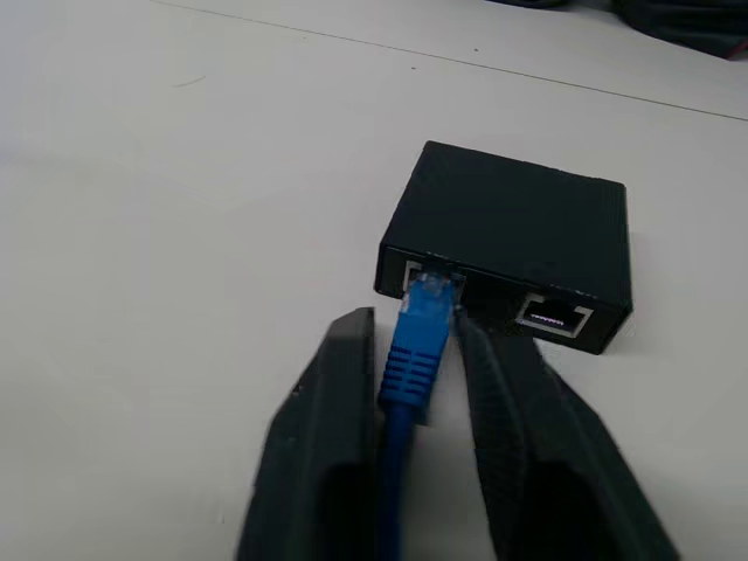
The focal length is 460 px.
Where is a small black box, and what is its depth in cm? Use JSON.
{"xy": [531, 236], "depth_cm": 10.8}
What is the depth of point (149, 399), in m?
0.101
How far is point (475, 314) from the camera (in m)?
0.108
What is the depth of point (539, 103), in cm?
21.3
